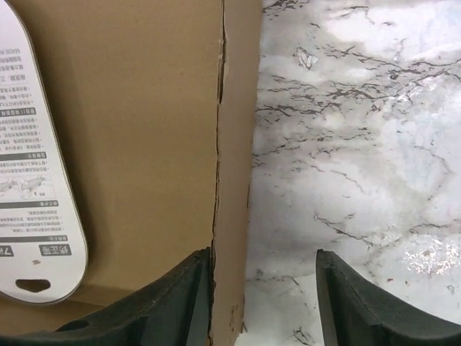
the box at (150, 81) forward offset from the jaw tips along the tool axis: 8.6 cm
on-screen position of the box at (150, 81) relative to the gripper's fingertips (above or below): Above
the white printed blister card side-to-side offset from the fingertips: Left by 12.6 cm
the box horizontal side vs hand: Left
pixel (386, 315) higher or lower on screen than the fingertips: Lower
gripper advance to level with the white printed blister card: 3.1 cm
